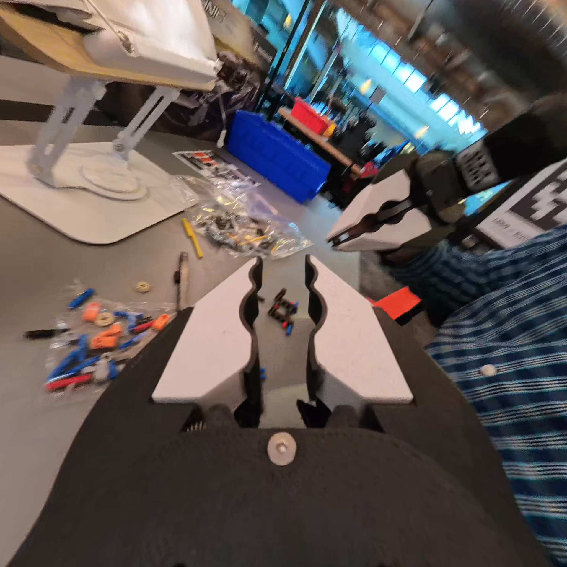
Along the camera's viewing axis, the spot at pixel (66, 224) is 9.8 in out.
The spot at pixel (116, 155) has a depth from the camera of 14.3 in.
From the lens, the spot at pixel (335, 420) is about 2.2 in away.
